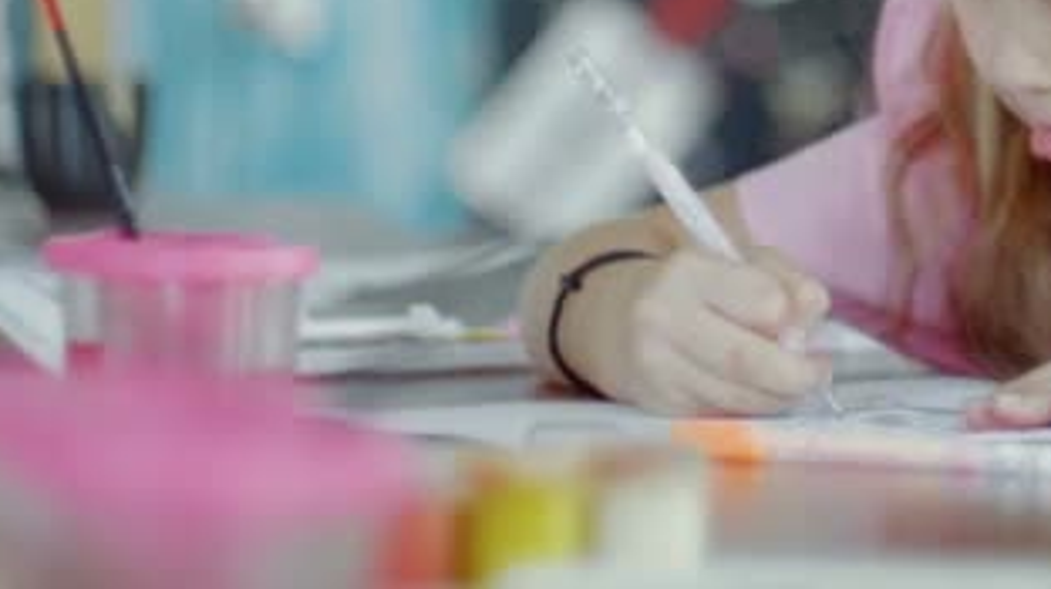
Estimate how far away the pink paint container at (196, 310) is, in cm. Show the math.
Endpoints: (41, 251), (317, 265)
Real span ~ 7.9 cm
Span in pixels = sqrt((317 - 41)**2 + (265 - 251)**2) = 276 px
Focal length ~ 4810 px
Distance = focal length * real span / span in pixels = 4810 * 7.9 / 276 = 137.7 cm
